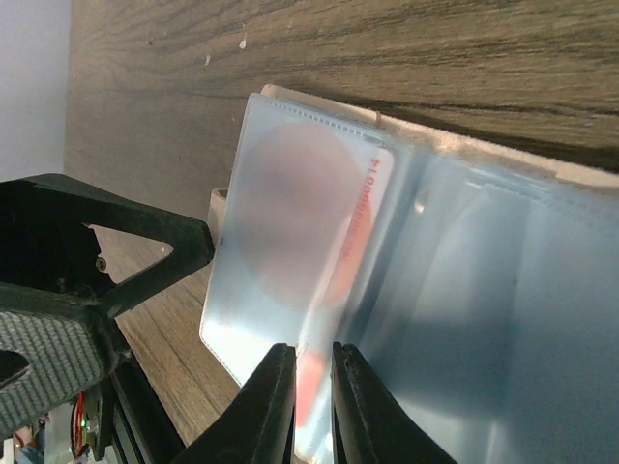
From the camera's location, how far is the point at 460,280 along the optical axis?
0.07 metres

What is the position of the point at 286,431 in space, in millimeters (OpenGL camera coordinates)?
(-4, -40, -74)

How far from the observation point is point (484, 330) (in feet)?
0.24

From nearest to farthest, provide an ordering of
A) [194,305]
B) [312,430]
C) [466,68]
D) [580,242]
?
[580,242] < [466,68] < [312,430] < [194,305]

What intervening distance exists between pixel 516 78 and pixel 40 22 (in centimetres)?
66.1

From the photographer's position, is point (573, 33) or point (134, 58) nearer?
point (573, 33)

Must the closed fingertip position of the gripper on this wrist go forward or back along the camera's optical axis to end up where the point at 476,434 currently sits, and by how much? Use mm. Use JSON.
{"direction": "back", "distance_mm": 21}

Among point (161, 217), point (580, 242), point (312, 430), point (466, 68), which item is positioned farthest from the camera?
point (161, 217)

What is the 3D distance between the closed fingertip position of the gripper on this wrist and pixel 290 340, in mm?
19

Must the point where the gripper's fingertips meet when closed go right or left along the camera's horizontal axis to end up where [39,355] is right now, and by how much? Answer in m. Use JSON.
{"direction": "left", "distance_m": 0.056}

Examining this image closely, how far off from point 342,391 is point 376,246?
0.108 ft

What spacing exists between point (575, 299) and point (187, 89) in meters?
0.19

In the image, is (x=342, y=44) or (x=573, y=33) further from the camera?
(x=342, y=44)

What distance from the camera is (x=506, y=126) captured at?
7.5 centimetres

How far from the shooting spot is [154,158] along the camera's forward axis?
0.24 m

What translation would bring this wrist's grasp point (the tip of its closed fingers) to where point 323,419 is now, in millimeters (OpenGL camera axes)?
(3, -19, -11)

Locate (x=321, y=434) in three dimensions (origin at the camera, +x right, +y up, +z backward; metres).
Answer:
(0.004, -0.058, -0.107)

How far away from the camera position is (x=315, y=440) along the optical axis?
0.11 m

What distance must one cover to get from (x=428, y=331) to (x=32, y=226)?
0.15m

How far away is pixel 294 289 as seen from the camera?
0.11 m

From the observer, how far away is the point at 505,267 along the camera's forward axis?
0.226 feet

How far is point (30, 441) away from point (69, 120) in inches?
25.53

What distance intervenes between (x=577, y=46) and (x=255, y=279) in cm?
9.8

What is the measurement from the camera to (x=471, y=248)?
0.07m

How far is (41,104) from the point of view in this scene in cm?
54.2

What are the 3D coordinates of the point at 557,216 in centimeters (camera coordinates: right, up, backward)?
(4.2, 0.3, -6.3)

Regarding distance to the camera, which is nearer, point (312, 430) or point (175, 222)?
point (312, 430)
